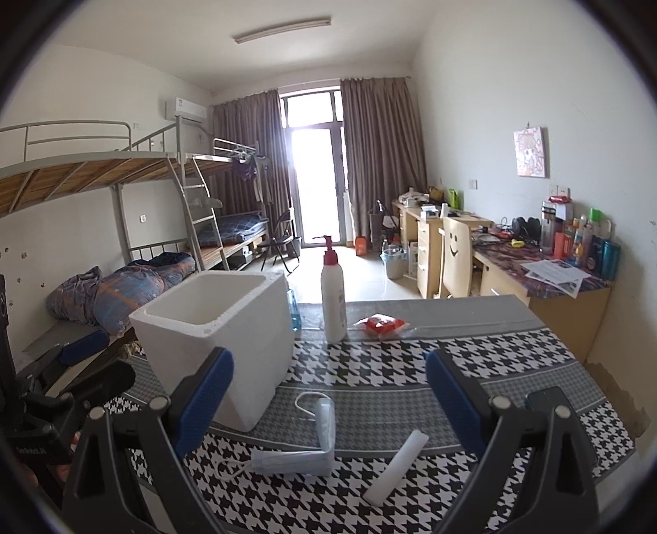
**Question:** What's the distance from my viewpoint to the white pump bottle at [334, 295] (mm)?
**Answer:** 429 millimeters

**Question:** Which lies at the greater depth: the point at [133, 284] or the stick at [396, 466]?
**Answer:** The point at [133, 284]

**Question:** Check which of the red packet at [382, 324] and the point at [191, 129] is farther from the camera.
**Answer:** The point at [191, 129]

